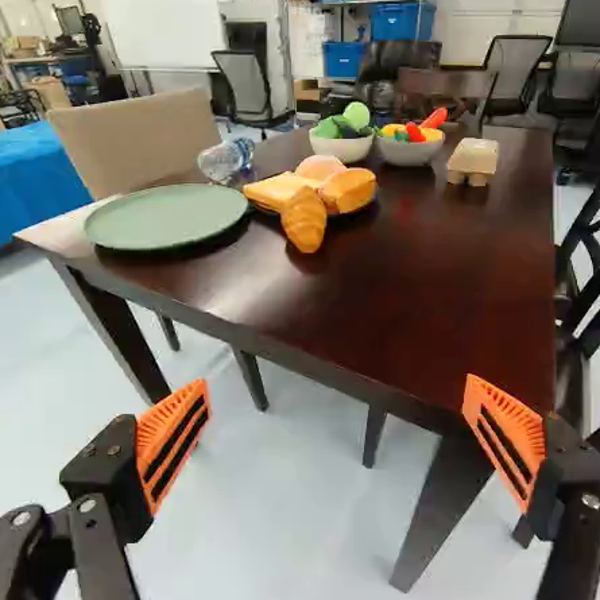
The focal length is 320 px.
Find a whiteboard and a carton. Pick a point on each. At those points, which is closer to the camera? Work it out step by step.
Whiteboard: at (162, 30), depth: about 370.4 cm
Carton: at (473, 163), depth: about 63.9 cm
Comparison: 63.9 < 370.4
Closer: carton
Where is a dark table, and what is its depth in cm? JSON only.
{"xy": [391, 310], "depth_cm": 36.4}
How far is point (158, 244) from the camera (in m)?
0.460
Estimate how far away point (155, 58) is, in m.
3.962
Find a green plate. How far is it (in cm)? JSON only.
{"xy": [165, 217], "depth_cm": 54.7}
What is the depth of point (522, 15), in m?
2.932
